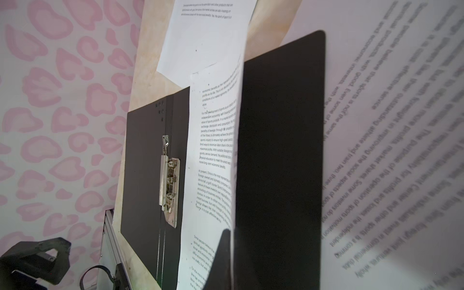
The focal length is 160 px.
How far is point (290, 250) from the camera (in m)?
0.130
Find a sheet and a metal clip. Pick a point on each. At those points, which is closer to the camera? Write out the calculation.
Sheet: pixel (394, 193), depth ~ 9.3 cm
Metal clip: pixel (170, 171), depth ~ 26.0 cm
Depths: 9.3 < 26.0
Closer: sheet
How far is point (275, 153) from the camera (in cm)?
14.3
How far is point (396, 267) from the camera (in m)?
0.091
